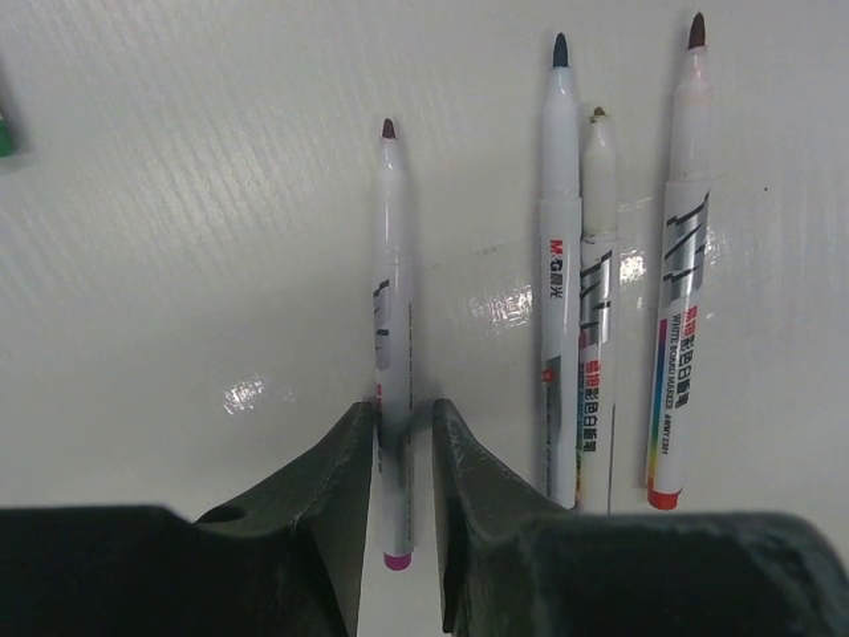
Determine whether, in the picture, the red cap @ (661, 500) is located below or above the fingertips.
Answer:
In the picture, the red cap @ (661, 500) is below the fingertips.
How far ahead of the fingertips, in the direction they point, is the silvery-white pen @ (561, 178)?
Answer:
Approx. 1 inch.
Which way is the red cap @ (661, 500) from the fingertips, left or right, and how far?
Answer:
Best guess: 3 inches to the right.
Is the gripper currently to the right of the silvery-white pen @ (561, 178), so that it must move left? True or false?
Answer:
false
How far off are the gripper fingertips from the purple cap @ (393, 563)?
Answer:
2 inches from the fingertips.
